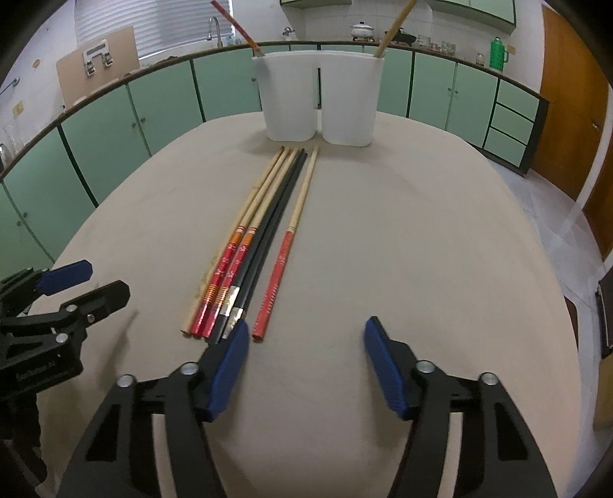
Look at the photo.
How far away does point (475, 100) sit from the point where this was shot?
About 114 cm
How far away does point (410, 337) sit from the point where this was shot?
About 11 cm
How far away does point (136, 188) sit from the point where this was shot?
About 24 cm
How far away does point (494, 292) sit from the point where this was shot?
About 12 cm
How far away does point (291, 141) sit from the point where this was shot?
About 28 cm
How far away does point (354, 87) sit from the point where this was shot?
About 20 cm
